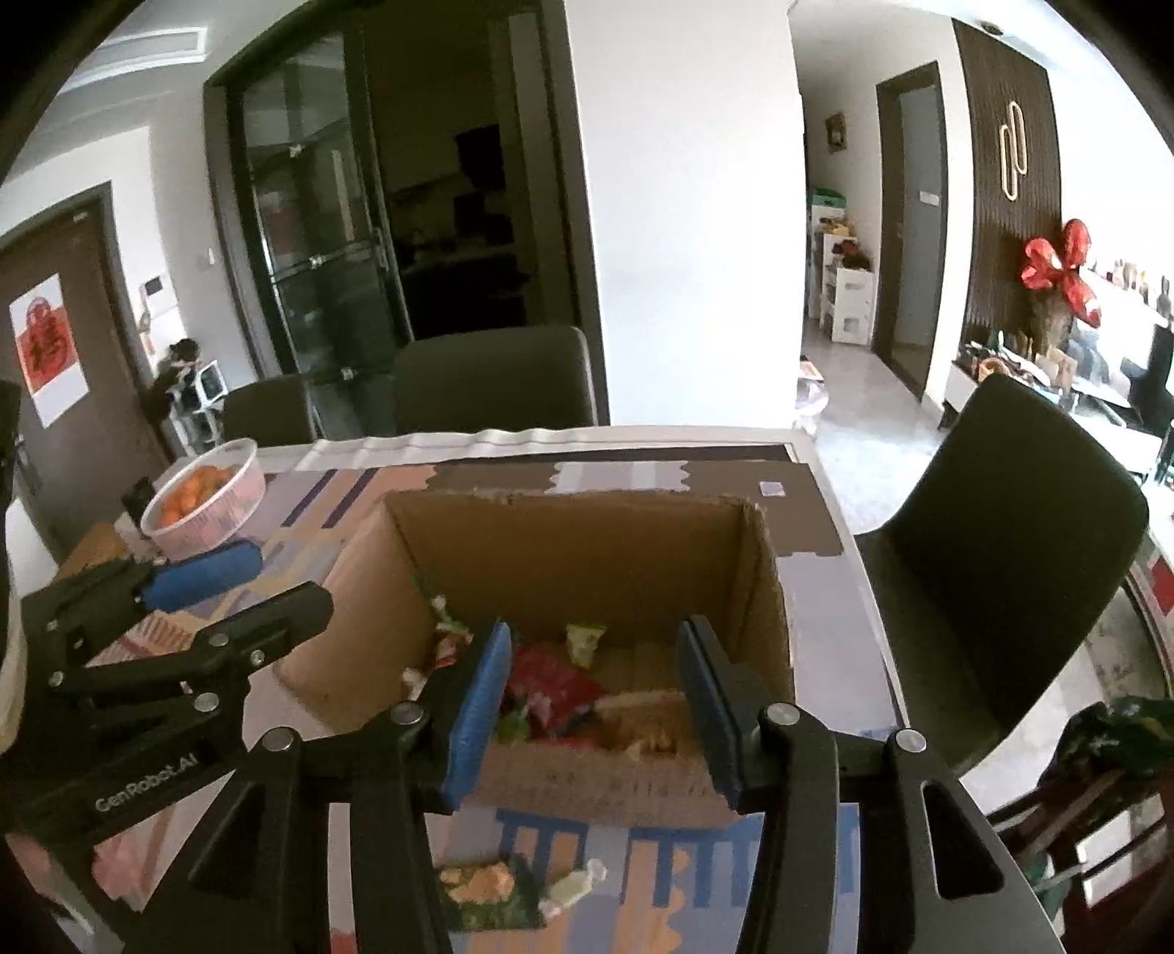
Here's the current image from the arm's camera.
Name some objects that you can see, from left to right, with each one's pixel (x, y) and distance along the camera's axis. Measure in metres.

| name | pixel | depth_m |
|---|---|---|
| pink plastic basket | [221, 516] | 0.495 |
| black chair | [277, 411] | 0.756 |
| green snack packet | [514, 726] | 0.271 |
| black chair | [538, 376] | 0.709 |
| red snack packet | [556, 693] | 0.289 |
| green snack packet | [582, 641] | 0.314 |
| brown cardboard box | [635, 565] | 0.274 |
| white storage drawer | [847, 315] | 2.760 |

